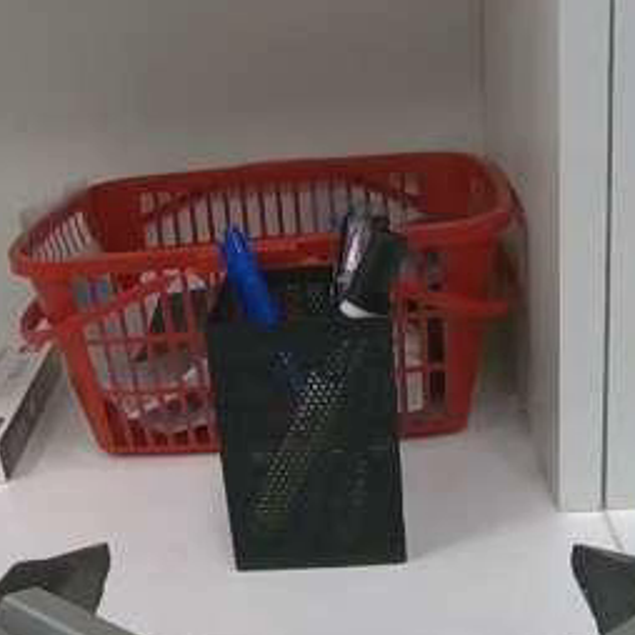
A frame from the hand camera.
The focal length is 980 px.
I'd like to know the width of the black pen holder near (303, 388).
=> 6.9 cm
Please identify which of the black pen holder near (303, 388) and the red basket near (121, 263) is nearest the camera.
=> the black pen holder
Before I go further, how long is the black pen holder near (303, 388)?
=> 12.8 cm
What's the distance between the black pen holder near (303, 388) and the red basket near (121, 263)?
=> 12.3 cm
